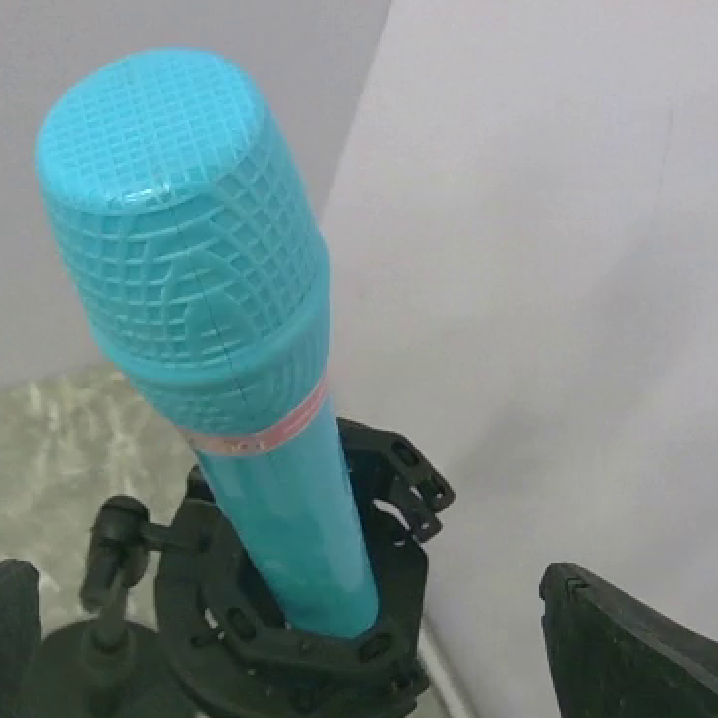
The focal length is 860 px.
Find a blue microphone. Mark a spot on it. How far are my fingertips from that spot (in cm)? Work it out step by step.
Where the fingertips would meet: pixel (285, 575), depth ≈ 14.9 cm
Blue microphone: pixel (189, 240), depth ≈ 12.2 cm
Ahead = object depth − fingertip depth = 12.2 − 14.9 = -2.7 cm
Right of the fingertips ≈ -1.3 cm
Down from the fingertips ≈ -5.1 cm
Straight-line distance = √(ahead² + right² + down²) = √((-2.7)² + (-1.3)² + (-5.1)²) = 5.9 cm
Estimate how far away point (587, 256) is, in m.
0.381
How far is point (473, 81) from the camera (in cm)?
41.0
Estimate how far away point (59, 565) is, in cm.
54.3
